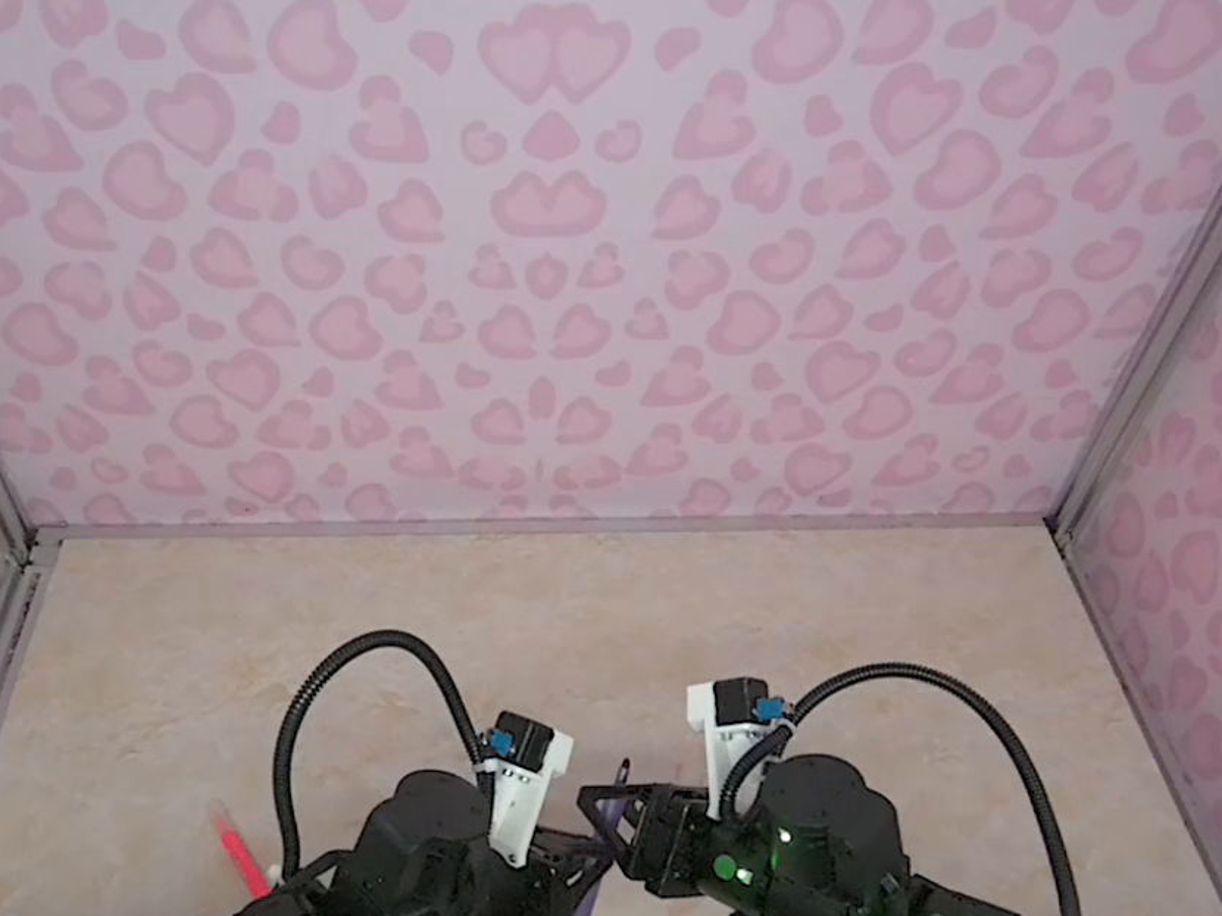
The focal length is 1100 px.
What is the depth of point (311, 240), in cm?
100.5
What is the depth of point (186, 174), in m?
0.95
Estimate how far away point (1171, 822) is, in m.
1.00
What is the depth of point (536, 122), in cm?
92.8
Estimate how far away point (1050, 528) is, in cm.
124.7
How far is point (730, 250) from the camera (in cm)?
102.0
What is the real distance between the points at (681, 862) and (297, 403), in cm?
66.3
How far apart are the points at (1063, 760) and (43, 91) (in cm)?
108.0
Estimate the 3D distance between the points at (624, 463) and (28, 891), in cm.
73.1
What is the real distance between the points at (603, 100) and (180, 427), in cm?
53.9
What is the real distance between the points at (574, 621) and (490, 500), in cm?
18.4
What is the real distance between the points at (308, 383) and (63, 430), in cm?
27.2
